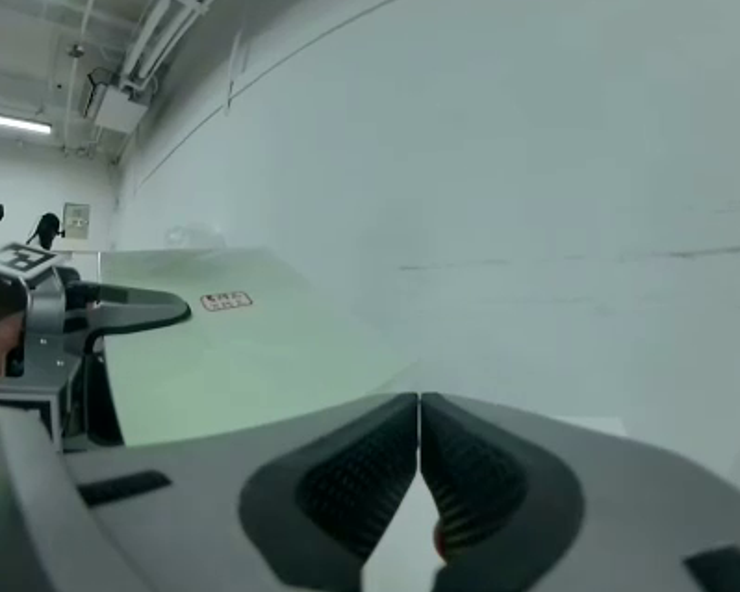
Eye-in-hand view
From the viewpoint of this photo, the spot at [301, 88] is 981 mm away.
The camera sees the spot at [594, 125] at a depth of 446 mm.
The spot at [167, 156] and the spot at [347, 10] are 1956 mm apart.
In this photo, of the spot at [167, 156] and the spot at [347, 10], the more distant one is the spot at [167, 156].
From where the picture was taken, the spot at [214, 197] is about 1415 mm away.
